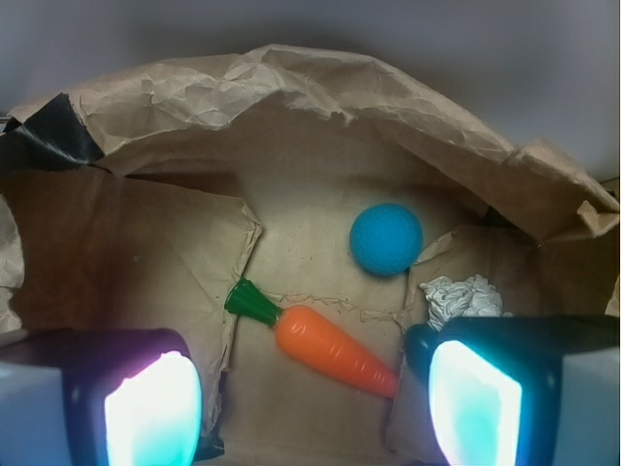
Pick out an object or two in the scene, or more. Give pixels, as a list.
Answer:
- blue ball (387, 240)
- orange toy carrot (330, 350)

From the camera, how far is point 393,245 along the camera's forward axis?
17.4 centimetres

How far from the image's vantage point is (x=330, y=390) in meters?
0.191

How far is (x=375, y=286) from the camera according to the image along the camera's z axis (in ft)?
0.644
